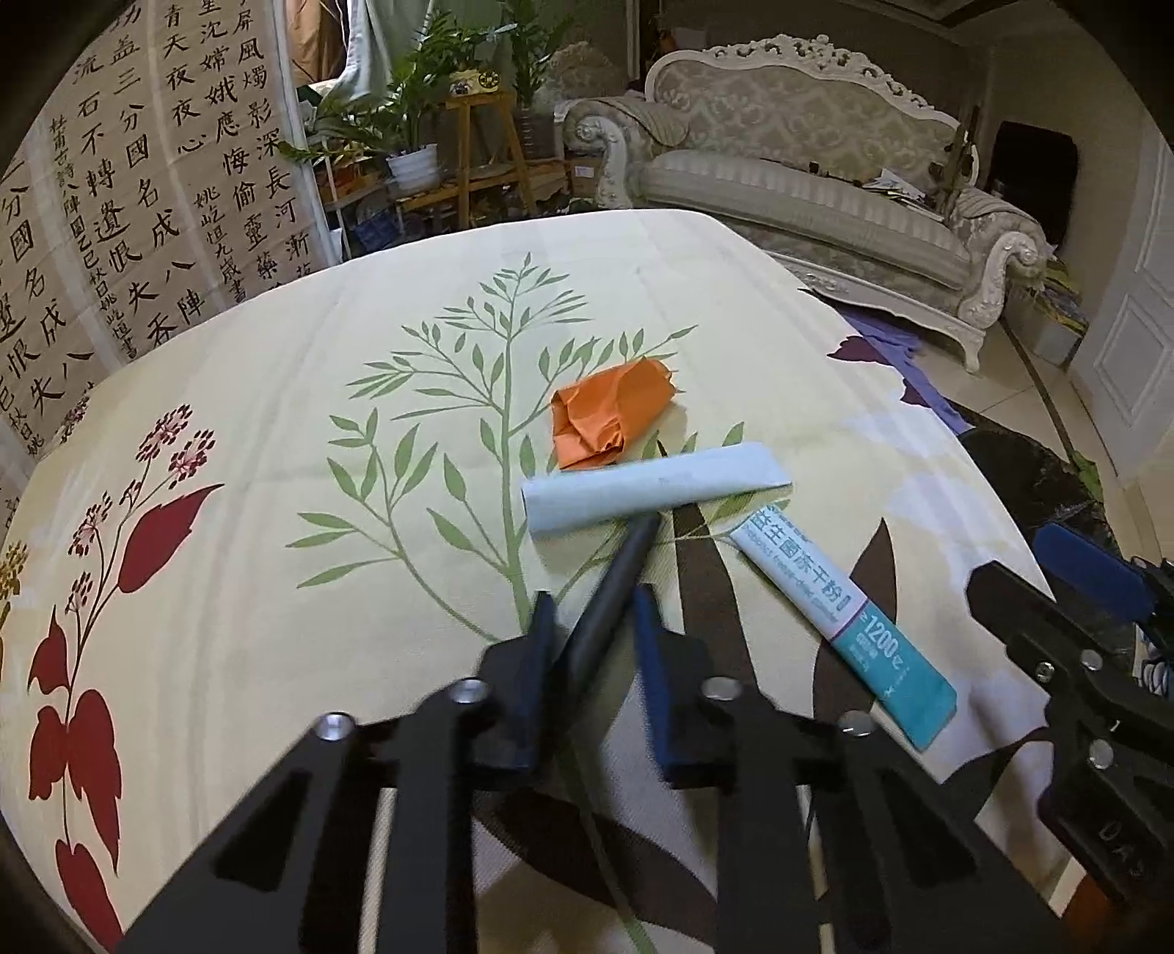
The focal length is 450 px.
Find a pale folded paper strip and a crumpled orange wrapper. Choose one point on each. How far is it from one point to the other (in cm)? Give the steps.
Pale folded paper strip: pixel (654, 488), depth ≈ 14.6 cm
Crumpled orange wrapper: pixel (608, 417), depth ≈ 16.0 cm
Gap in the image plane ≈ 2.9 cm
Depth gap = 16.0 - 14.6 = 1.4 cm
Straight-line distance = sqrt(gap in the image plane^2 + depth gap^2) = sqrt(2.9^2 + 1.4^2) = 3.2 cm
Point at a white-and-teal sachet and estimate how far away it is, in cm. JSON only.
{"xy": [844, 613], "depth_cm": 11.4}
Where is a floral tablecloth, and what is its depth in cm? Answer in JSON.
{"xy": [258, 410], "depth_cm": 19.8}
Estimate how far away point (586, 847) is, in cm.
8.7
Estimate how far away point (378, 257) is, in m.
0.324
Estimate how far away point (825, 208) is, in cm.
114.5
